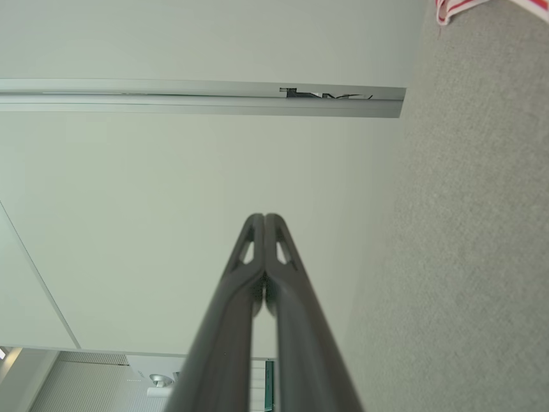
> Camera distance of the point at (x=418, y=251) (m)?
0.299 metres
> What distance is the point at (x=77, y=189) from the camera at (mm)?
793 millimetres
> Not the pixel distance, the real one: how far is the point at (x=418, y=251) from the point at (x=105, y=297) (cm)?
105.5 centimetres
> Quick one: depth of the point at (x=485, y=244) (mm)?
207 millimetres
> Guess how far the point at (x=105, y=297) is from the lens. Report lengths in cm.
103.7 centimetres
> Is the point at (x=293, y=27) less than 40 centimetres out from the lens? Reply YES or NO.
NO
